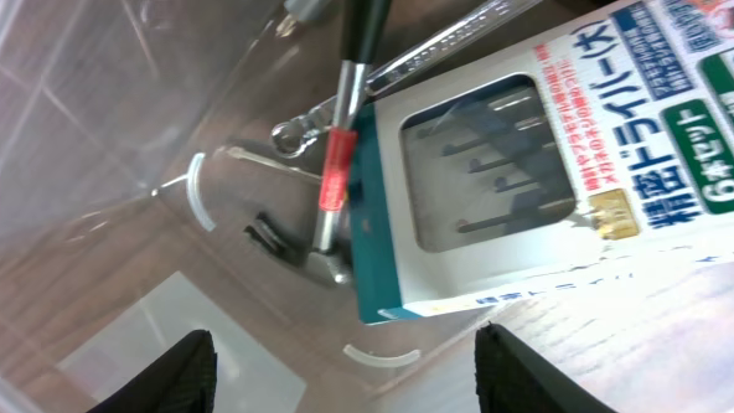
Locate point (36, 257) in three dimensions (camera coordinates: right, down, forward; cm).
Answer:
(-19.1, 2.9, 22.7)

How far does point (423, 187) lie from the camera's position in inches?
5.06

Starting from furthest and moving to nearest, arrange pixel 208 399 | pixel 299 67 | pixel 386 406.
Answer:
pixel 386 406, pixel 299 67, pixel 208 399

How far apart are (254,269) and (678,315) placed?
193 millimetres

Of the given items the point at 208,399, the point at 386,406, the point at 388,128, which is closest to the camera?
the point at 208,399

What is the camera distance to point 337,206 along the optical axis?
0.166m

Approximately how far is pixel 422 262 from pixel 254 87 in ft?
0.360

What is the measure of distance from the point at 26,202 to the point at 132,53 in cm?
11.1

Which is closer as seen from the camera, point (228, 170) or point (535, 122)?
point (535, 122)

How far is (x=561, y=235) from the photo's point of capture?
10.1 centimetres

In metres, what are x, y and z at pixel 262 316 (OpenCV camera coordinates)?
(-0.055, 0.058, 0.211)

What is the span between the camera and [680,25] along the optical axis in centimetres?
10.6

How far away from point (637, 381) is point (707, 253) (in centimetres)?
12.8

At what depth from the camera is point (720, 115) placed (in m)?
0.095

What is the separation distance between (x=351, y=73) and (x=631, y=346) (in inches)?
6.72

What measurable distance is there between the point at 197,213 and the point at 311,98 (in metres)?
0.083

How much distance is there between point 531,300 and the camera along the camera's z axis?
0.182 metres

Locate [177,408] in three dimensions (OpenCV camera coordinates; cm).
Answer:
(-3.5, 3.8, 7.4)

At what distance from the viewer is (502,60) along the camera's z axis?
0.127m

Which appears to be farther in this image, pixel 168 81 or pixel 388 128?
pixel 168 81

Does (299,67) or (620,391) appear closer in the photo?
(299,67)

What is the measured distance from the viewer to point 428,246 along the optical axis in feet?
0.390

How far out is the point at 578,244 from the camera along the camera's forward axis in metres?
0.098
